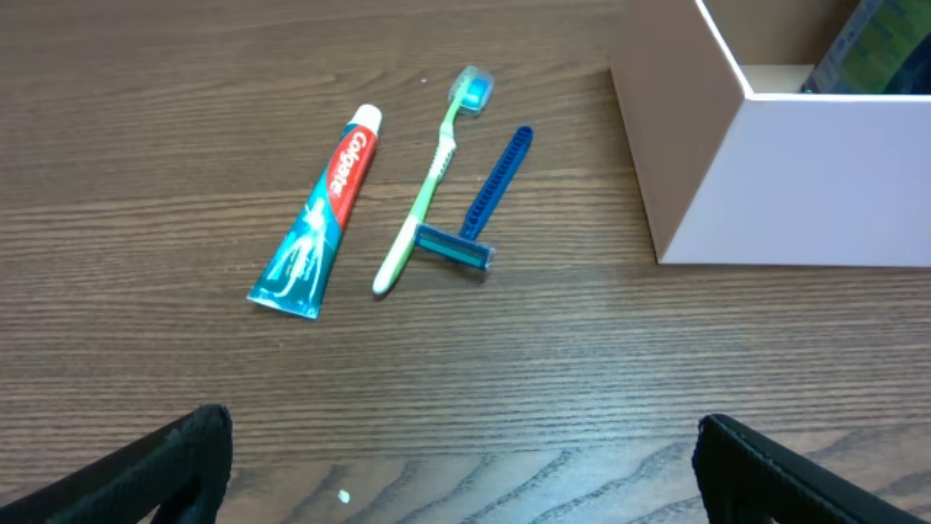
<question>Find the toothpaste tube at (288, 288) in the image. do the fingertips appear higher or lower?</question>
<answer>lower</answer>
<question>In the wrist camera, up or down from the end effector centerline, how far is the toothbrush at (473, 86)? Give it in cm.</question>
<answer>3.8 up</answer>
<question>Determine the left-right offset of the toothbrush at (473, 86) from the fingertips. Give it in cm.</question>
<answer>0.4 to the right</answer>
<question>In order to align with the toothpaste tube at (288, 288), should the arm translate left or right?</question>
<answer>left</answer>
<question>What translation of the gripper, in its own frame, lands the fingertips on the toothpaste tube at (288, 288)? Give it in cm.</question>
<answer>8.8 to the left, 4.2 down and 13.3 forward</answer>
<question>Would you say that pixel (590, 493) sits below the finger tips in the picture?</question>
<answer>yes</answer>
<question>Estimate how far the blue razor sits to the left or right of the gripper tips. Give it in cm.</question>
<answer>0.5 to the left</answer>
